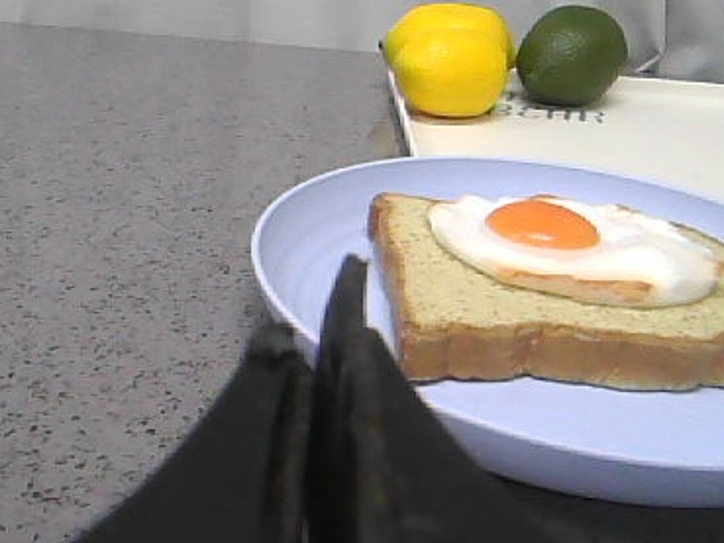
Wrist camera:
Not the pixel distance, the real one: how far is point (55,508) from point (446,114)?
Straight line: 39.2 centimeters.
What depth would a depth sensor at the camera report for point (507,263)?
It's roughly 33.5 centimeters from the lens.
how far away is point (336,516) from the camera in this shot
It's 8.9 centimeters away.
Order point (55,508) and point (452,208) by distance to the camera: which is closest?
Should be point (55,508).
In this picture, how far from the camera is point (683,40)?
I'd estimate 79.1 centimeters.
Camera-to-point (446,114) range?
Maybe 58.4 centimeters.
